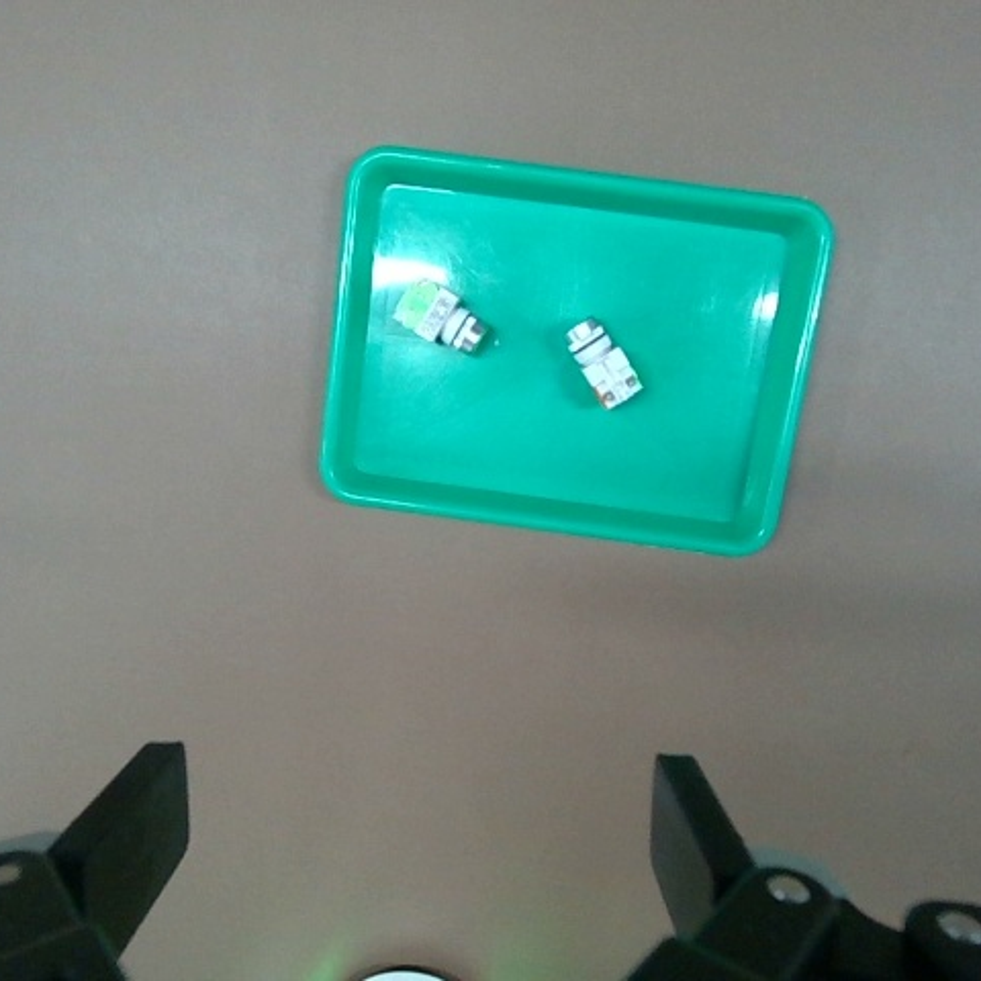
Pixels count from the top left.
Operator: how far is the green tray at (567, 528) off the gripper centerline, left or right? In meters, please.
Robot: Roughly 0.081 m right for the green tray at (567, 528).
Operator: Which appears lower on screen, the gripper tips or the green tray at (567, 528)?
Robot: In the photo, the gripper tips appear lower than the green tray at (567, 528).
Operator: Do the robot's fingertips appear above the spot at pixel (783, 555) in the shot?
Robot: No.
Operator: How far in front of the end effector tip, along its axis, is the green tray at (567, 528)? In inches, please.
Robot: 16.7 in from the fingertips.
